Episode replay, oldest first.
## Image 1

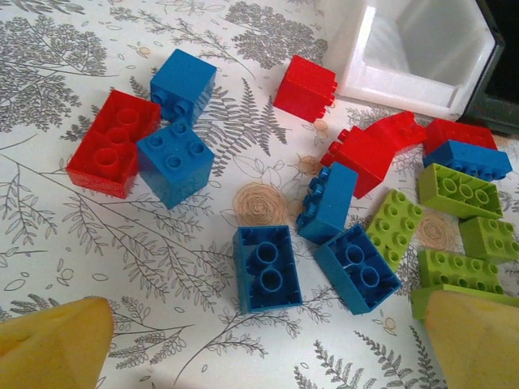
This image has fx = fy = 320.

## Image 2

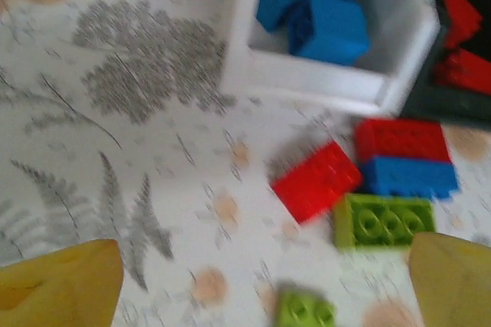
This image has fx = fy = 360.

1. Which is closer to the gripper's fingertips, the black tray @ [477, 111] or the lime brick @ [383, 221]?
the lime brick
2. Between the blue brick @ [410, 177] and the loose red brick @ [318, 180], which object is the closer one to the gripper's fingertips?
the loose red brick
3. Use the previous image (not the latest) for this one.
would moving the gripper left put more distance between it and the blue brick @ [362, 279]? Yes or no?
yes
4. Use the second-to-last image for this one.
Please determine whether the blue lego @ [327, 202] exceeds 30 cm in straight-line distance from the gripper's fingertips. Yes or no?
no
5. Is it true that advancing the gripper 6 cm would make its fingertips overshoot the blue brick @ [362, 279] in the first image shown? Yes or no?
no
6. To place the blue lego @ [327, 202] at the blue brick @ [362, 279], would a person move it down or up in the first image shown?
down
